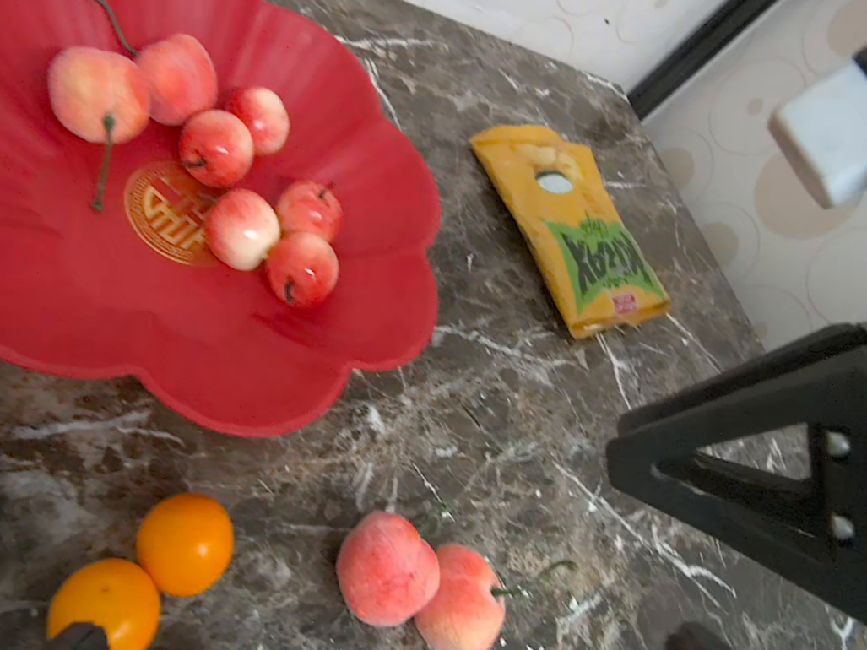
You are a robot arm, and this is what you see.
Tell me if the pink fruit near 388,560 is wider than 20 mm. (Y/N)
Y.
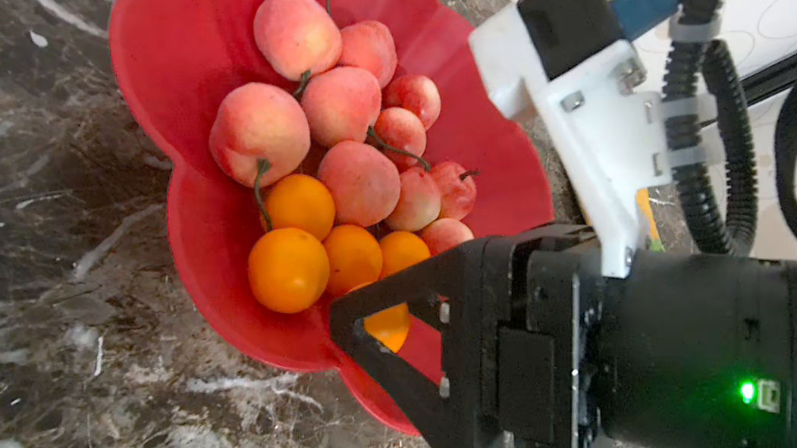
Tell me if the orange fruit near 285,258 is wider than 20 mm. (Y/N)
Y.
